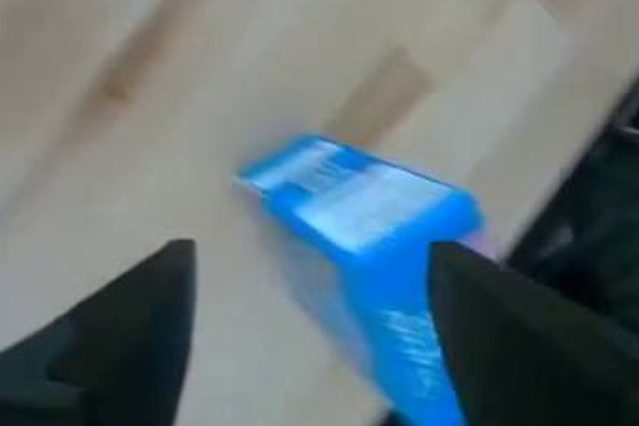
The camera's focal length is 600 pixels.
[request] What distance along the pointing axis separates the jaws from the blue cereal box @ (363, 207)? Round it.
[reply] Looks like 0.08 m.
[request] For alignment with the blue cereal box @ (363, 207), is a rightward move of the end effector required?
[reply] yes
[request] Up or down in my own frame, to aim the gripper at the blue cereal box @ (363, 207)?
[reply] It's down in the gripper's frame.
